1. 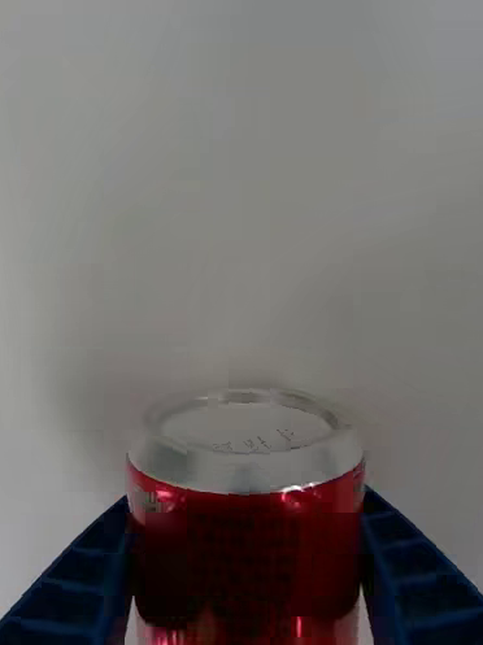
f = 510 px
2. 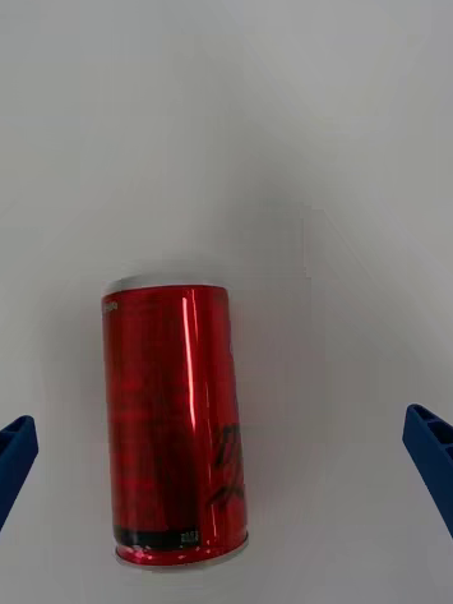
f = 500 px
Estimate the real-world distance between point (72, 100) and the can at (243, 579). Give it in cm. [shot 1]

12.2

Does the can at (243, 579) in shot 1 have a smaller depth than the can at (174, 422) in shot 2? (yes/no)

Yes

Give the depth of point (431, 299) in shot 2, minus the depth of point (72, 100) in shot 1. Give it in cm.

8.3

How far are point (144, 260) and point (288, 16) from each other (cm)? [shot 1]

6.8

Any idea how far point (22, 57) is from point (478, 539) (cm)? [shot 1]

17.6

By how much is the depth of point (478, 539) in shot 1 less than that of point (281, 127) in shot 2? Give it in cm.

10.4

